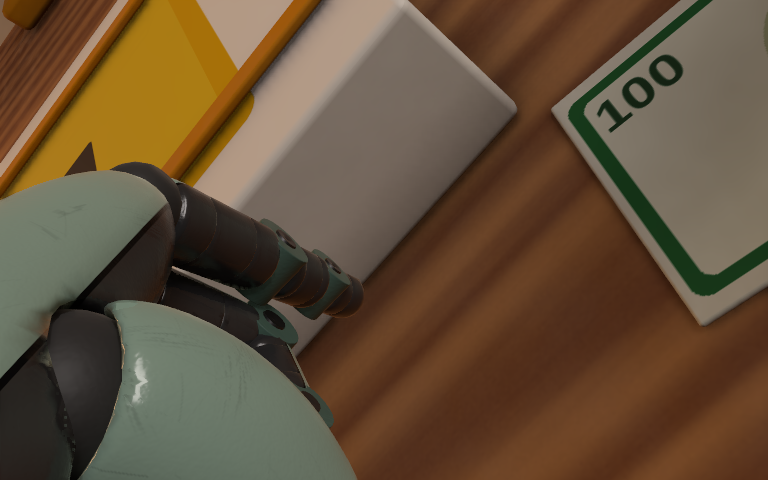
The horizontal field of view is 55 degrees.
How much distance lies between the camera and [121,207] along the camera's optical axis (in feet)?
0.32

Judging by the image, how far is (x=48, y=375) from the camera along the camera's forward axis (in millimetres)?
69

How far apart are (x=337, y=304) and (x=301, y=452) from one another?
93mm

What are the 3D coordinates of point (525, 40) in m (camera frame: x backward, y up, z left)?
(-0.371, 0.101, -0.072)

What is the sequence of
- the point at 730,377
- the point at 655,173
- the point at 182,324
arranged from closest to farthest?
the point at 182,324 < the point at 730,377 < the point at 655,173

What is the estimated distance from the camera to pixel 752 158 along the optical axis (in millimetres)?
261

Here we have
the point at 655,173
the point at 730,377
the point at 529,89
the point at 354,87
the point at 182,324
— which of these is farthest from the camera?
the point at 529,89

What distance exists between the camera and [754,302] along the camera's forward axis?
0.798 ft

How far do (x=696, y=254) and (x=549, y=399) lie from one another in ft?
0.25

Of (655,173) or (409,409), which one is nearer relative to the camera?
(655,173)

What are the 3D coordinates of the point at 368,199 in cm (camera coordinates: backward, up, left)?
(-34.5, 1.9, 0.7)

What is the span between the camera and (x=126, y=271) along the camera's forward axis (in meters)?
0.09

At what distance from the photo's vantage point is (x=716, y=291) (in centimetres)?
25.0

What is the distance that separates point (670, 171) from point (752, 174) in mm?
30

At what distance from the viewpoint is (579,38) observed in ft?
1.14

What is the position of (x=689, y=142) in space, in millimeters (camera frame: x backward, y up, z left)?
(-281, 37, -117)

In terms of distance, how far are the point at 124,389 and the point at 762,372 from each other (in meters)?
0.22

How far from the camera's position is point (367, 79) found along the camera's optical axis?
0.31 m

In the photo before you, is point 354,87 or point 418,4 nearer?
point 354,87

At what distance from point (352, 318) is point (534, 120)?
0.13 m

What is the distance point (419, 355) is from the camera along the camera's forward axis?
0.33 m

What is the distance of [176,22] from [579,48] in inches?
10.03

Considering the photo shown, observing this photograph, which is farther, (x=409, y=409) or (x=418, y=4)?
(x=418, y=4)
